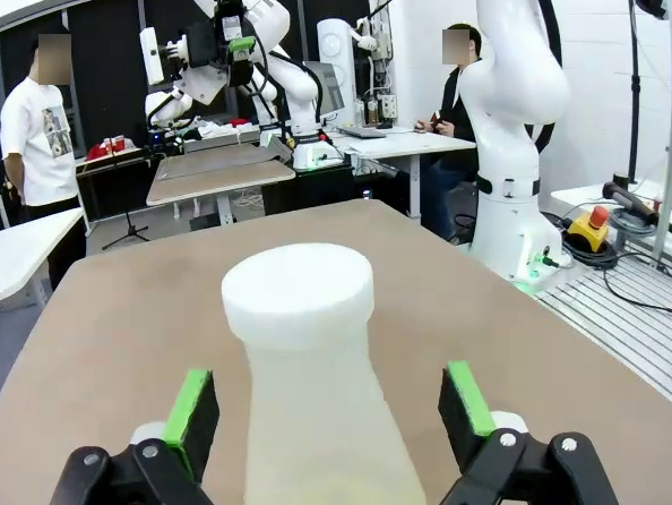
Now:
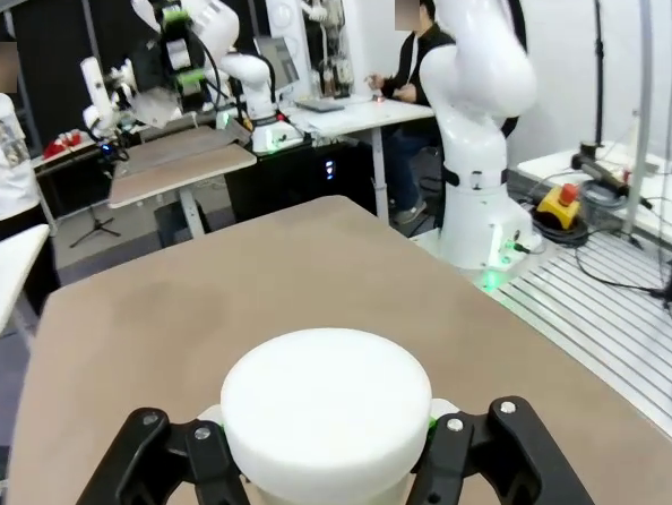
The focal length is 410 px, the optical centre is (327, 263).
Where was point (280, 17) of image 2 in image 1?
[329, 46]
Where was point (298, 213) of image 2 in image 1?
[330, 210]
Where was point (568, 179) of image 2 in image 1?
[599, 205]
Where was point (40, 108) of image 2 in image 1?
[87, 110]
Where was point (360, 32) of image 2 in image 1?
[407, 68]
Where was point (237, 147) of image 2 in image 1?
[277, 163]
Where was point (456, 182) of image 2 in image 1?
[489, 190]
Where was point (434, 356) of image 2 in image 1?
[454, 333]
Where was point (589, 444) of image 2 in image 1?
[615, 426]
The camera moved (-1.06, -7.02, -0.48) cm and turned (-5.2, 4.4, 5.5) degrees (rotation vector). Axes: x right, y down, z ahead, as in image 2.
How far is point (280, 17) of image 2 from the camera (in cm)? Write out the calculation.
In image 1: (329, 46)
Lens distortion: too large to triangulate
Depth by eye ≈ 360.9 cm
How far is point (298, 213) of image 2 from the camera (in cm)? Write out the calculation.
In image 1: (330, 210)
Lens distortion: small
Without the rotation = (330, 210) rotated by (5.2, -4.4, -5.5) degrees = (291, 173)
Shift in y = 173 - 213 = -40 px
Pixels from centre = 173 - 263 = -90 px
Depth = (focal length · move down - pixels from centre · move ahead) / shift = (410 · (-7.02) - (-90) · (-0.48)) / (-40) = (-2878.2 - 43.2) / (-40) = -2921.4 / (-40) = 73.0 cm
